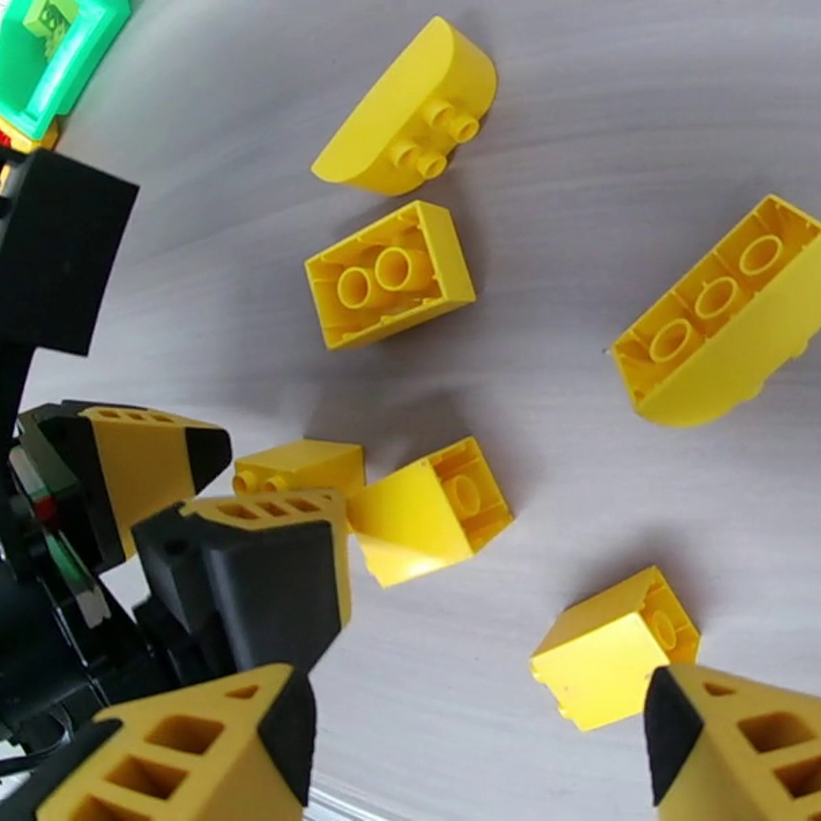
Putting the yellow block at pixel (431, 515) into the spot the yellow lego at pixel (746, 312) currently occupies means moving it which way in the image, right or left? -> right
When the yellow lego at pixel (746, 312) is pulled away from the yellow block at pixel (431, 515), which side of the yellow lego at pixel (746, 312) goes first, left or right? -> right
